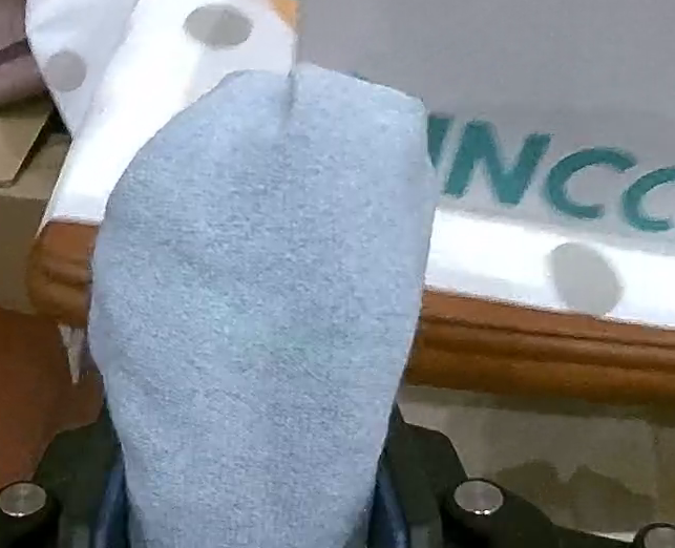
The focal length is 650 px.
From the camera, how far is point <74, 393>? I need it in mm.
Around 669 mm.

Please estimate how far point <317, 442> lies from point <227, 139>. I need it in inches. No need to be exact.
Around 2 in.

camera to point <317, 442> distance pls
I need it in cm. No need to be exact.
Around 9 cm.

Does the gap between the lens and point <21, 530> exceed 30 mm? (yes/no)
Yes.

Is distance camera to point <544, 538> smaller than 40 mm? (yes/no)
No.

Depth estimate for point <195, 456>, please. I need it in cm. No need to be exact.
Around 9 cm.

